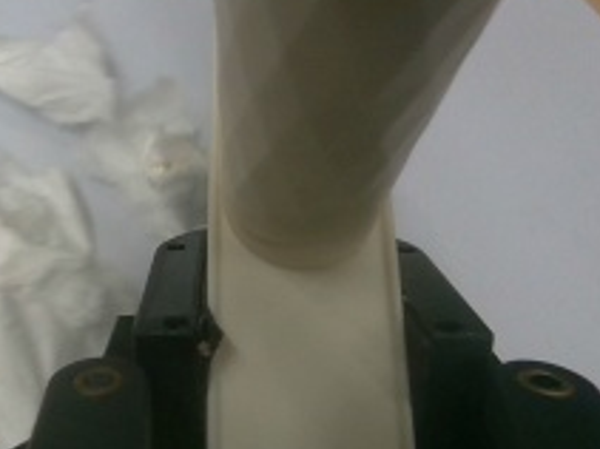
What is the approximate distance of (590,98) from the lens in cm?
25.2

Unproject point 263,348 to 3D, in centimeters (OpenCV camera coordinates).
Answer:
(-0.5, 1.7, 8.3)

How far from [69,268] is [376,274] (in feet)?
0.314

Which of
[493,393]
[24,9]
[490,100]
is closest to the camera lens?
[493,393]

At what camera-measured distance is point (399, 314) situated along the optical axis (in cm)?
8.7

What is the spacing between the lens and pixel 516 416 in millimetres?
68

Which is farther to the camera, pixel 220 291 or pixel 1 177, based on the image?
pixel 1 177

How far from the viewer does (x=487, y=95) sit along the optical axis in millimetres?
235

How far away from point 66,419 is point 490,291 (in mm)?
160

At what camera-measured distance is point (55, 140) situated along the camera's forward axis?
0.562 ft

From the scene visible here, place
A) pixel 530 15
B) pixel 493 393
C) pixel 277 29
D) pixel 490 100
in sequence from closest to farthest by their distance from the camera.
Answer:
pixel 277 29 < pixel 493 393 < pixel 490 100 < pixel 530 15

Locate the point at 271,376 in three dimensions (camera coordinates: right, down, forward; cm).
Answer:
(-0.4, 2.0, 8.1)

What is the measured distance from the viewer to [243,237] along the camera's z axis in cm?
8.8

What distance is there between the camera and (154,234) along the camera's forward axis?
6.70 inches

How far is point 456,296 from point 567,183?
0.156 m

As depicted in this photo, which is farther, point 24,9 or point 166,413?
point 24,9

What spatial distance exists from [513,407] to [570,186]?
0.177 meters

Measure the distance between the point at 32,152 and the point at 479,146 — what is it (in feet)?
0.483

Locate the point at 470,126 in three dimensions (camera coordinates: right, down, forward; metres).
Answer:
(0.058, -0.034, 0.226)

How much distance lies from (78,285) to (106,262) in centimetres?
1.1

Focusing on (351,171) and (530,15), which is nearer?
(351,171)

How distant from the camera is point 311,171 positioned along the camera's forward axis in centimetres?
6.7

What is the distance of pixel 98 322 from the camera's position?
15.0cm
